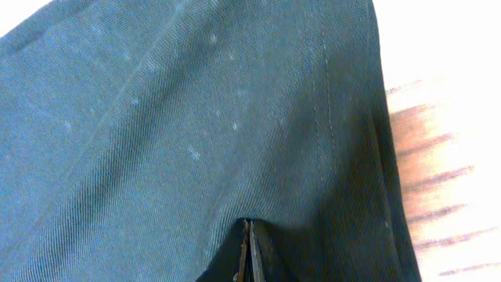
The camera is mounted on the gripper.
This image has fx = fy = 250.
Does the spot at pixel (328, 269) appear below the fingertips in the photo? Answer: Yep.
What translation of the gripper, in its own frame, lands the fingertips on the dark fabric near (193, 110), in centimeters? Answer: It's 2.2 centimeters left, 3.9 centimeters up and 2.6 centimeters forward.
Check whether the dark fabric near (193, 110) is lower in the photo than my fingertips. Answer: Nope.
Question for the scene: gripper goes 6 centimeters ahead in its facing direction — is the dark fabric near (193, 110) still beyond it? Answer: nope
